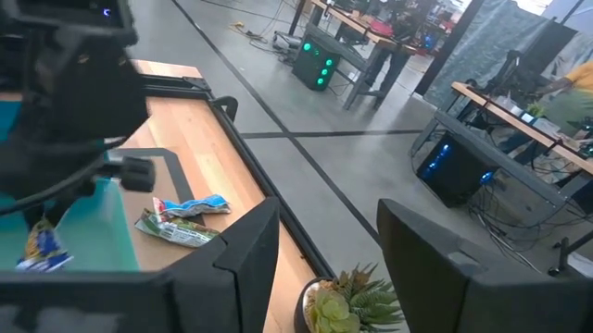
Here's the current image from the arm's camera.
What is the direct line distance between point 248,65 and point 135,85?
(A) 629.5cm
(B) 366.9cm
(B) 366.9cm
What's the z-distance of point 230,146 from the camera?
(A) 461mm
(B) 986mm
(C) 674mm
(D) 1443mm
(C) 674mm
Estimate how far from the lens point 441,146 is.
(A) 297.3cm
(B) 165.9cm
(A) 297.3cm
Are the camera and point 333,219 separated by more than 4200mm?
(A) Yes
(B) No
(B) No
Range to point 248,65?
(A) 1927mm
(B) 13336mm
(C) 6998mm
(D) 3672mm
(D) 3672mm
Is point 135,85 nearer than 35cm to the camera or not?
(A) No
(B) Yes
(B) Yes
